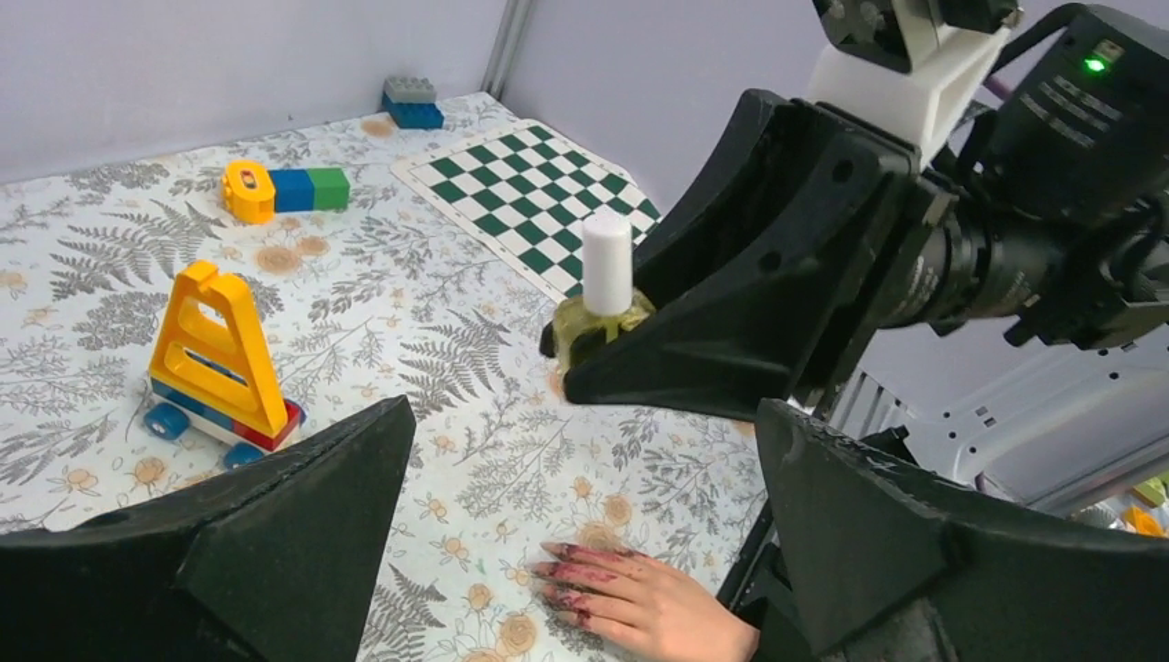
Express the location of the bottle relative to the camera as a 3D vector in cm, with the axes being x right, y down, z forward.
(0.5, -0.8, 19.4)
